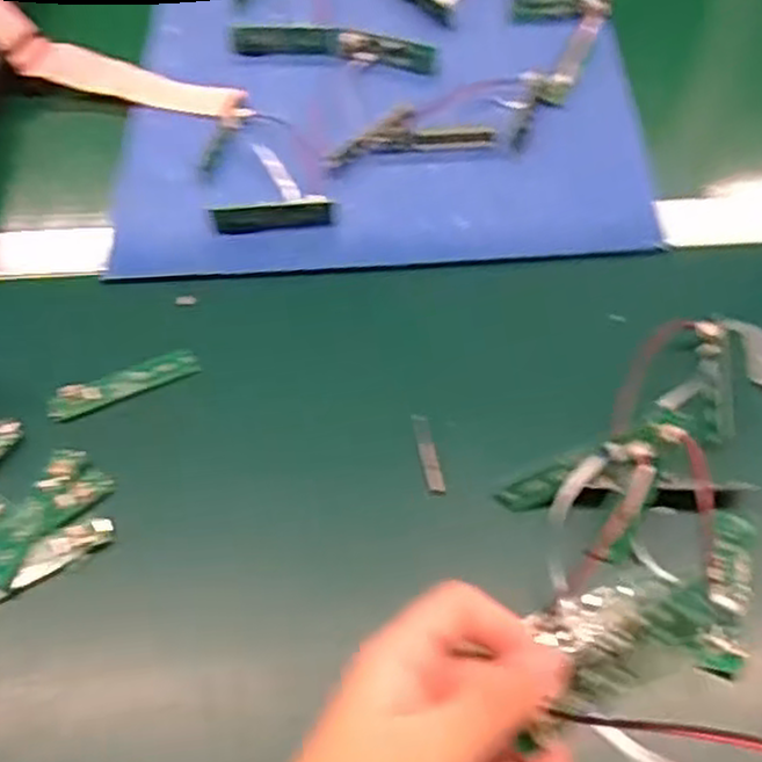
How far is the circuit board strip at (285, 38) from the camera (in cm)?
65.3
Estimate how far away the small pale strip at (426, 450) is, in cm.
46.6
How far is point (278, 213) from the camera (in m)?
0.55
